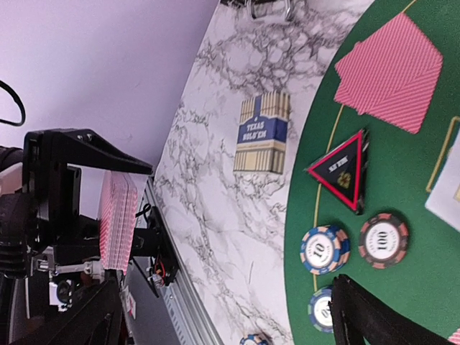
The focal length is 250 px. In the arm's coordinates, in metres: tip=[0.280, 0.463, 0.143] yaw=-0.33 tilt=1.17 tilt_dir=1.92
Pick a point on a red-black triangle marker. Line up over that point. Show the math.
Red-black triangle marker: pixel (339, 170)
Where the gripper would land: (363, 267)
Offset right in the picture ≈ -0.006 m
Offset up in the picture ≈ 0.078 m
Picture right, in the arm's axes = (cos(yaw), sin(yaw)) = (cos(-0.33), sin(-0.33)) = (0.946, -0.324)
Picture up, in the arm's axes = (-sin(yaw), cos(yaw)) = (0.324, 0.946)
Move = offset right × picture right + offset up × picture up = -0.006 × (0.946, -0.324) + 0.078 × (0.324, 0.946) = (0.020, 0.076) m
Target = tip + move = (0.280, 0.463) + (0.020, 0.076) = (0.300, 0.539) m
Distance to move = √(0.020² + 0.076²) = 0.079 m
Lined up to begin with (within 0.02 m)? 0.079 ≥ 0.02, so no
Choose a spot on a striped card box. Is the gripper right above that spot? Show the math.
Striped card box: pixel (262, 132)
Where the gripper would land: (363, 267)
Offset right in the picture ≈ -0.083 m
Offset up in the picture ≈ 0.144 m
Picture right, in the arm's axes = (cos(yaw), sin(yaw)) = (cos(-0.33), sin(-0.33)) = (0.946, -0.324)
Picture up, in the arm's axes = (-sin(yaw), cos(yaw)) = (0.324, 0.946)
Move = offset right × picture right + offset up × picture up = -0.083 × (0.946, -0.324) + 0.144 × (0.324, 0.946) = (-0.032, 0.163) m
Target = tip + move = (0.280, 0.463) + (-0.032, 0.163) = (0.248, 0.626) m
Distance to move = √((-0.032)² + 0.163²) = 0.166 m
Lined up (within 0.02 m)? 0.166 ≥ 0.02, so no
